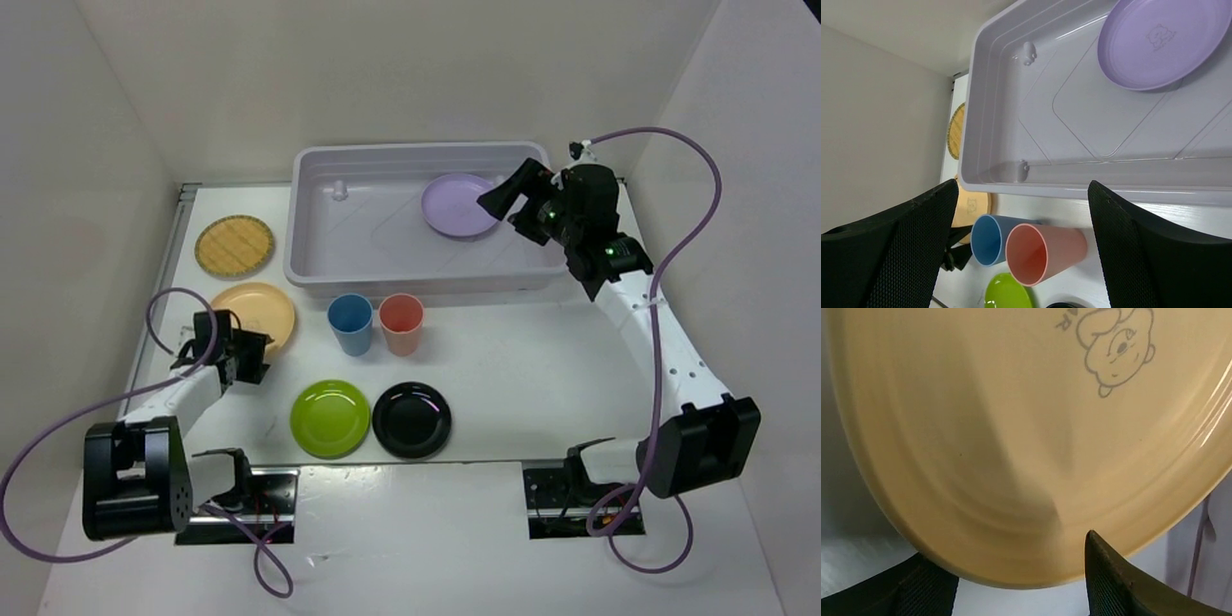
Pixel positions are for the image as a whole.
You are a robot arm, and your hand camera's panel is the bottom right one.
1. how far r the fingers from the plate seen at x=1016, y=404
Report lengths in inches. Round it. Return JSON.
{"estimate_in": 2}
